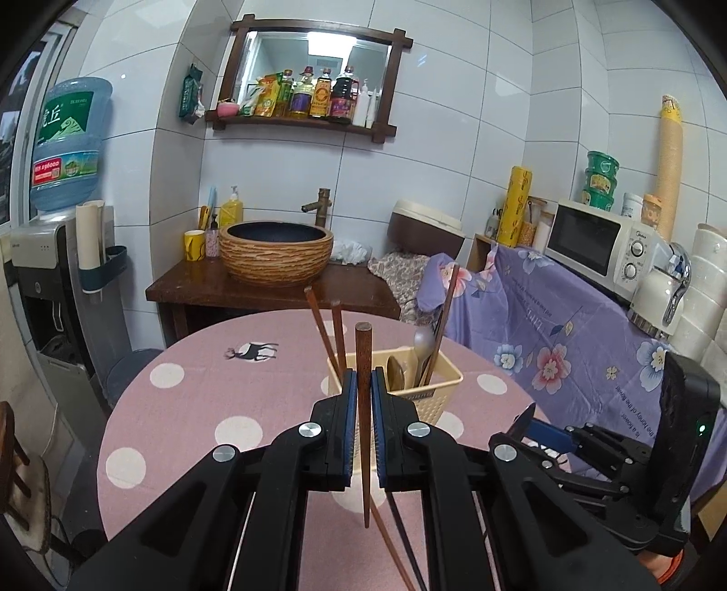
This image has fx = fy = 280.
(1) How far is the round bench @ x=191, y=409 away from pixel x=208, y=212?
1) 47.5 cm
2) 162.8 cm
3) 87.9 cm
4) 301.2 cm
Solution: 3) 87.9 cm
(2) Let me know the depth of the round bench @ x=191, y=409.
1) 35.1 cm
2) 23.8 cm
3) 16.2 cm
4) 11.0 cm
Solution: 1) 35.1 cm
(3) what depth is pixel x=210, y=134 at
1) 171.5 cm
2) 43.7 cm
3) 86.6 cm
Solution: 3) 86.6 cm
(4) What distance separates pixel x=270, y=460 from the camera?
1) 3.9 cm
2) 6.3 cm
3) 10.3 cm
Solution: 2) 6.3 cm
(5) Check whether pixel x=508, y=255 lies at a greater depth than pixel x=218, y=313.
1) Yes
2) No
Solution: 1) Yes
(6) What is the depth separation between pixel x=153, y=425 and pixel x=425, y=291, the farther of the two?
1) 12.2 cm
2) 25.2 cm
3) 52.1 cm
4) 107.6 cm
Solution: 3) 52.1 cm
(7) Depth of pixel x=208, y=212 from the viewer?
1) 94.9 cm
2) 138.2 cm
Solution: 1) 94.9 cm
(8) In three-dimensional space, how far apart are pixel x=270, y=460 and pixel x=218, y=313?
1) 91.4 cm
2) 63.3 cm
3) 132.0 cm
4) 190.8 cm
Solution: 1) 91.4 cm
